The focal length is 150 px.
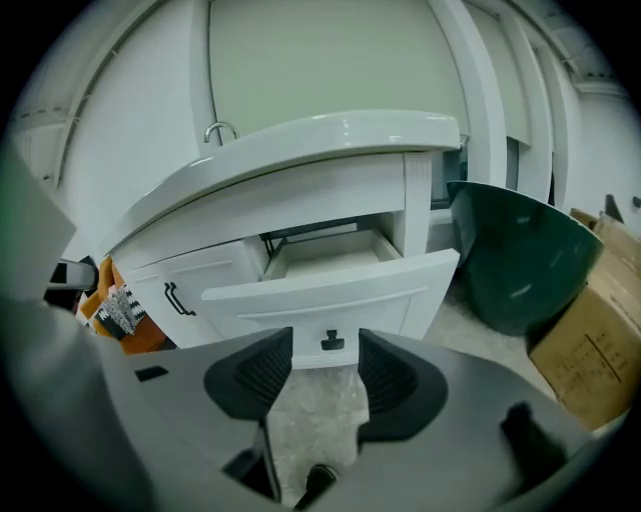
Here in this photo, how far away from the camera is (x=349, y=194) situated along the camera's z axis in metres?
0.217

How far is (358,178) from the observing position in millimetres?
205

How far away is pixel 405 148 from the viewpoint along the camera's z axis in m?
0.165

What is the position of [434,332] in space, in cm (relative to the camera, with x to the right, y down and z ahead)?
(56.1, 38.8, 60.8)

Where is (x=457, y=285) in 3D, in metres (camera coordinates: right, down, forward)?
(0.899, 0.201, 0.801)

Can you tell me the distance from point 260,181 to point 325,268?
232 mm

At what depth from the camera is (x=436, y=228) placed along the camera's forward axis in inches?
27.69

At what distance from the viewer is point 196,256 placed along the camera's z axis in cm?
27.3

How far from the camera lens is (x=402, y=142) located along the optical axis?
15.0cm

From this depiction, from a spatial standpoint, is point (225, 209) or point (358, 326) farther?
point (225, 209)

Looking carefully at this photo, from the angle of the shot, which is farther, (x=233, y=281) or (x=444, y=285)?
(x=233, y=281)

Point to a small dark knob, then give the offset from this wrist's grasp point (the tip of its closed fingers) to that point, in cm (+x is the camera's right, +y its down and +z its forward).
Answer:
(332, 341), offset (2.0, 5.8, 7.2)

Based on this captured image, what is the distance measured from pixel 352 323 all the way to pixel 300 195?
19.2cm

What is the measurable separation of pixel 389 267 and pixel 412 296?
0.048 meters

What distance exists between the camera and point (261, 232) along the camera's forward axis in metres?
0.248

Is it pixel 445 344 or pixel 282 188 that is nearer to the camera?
pixel 282 188

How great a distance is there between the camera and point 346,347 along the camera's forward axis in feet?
0.679

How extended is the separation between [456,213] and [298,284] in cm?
71.0
